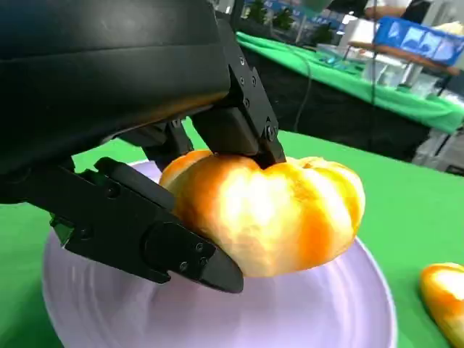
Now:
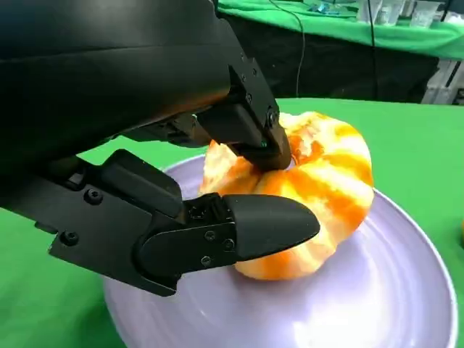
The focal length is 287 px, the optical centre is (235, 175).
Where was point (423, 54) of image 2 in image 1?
[416, 121]
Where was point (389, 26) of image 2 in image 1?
[390, 89]
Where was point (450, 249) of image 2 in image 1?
[407, 297]
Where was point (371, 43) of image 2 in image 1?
[371, 101]
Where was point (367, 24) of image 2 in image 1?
[370, 83]
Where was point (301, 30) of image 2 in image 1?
[308, 75]
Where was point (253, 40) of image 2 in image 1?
[262, 75]
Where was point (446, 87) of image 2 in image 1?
[435, 156]
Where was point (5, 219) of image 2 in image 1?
out of view
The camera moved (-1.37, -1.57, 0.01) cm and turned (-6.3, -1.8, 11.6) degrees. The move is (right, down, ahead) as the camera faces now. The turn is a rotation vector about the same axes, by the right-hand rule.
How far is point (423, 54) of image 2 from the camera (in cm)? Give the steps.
Same point in image 1: (416, 121)
Lens distortion: small
Without the rotation = (416, 121) rotated by (6.3, 1.8, -11.6) degrees = (417, 47)
Parallax in y = 47 − 54 = -7 px, too small to triangulate
Estimated depth ≈ 73.1 cm
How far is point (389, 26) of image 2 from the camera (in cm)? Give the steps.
Same point in image 1: (390, 89)
Lens distortion: small
Without the rotation = (390, 89) rotated by (6.3, 1.8, -11.6) degrees = (384, 19)
Parallax in y = 19 − 26 = -7 px, too small to triangulate
Estimated depth ≈ 71.0 cm
